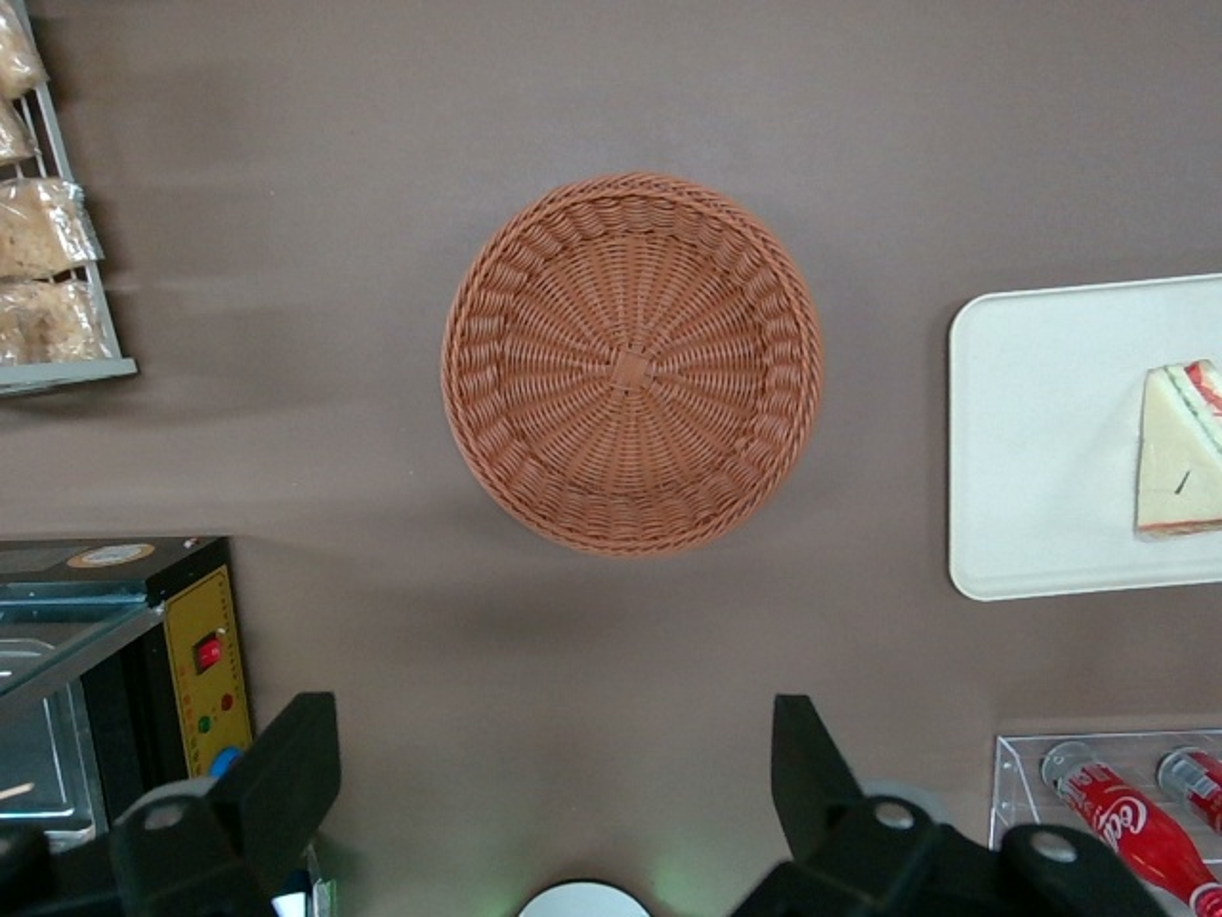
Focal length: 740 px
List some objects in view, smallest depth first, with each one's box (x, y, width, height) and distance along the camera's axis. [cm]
- black and yellow oven: [0, 537, 252, 309], 53.9 cm
- packaged bread: [0, 178, 101, 103], 57.5 cm
- gray metal rack: [0, 0, 137, 397], 58.3 cm
- packaged bread: [0, 281, 111, 82], 58.8 cm
- red Coca-Cola bottle: [1041, 741, 181, 176], 59.1 cm
- round wicker basket: [441, 174, 382, 382], 61.7 cm
- white rectangular tray: [949, 275, 273, 325], 62.2 cm
- cake slice: [1136, 359, 86, 178], 63.0 cm

